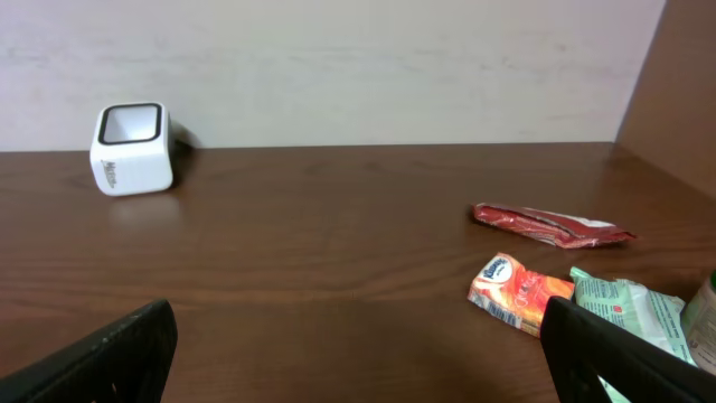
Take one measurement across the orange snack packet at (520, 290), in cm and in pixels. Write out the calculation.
Actual size ≈ 5.0 cm
Edges: (506, 322), (529, 271)
Size in the image = √((529 - 506)² + (322 - 271)²) = 56 px
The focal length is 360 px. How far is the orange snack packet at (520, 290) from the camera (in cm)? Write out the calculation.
Distance from the camera = focal length · actual size / size in the image = 360 · 5.0 / 56 = 32.1 cm
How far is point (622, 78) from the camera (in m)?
0.612
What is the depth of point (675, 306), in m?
0.279
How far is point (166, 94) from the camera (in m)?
0.553
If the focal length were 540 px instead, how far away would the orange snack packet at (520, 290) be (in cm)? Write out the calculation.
Distance from the camera = focal length · actual size / size in the image = 540 · 5.0 / 56 = 48.2 cm
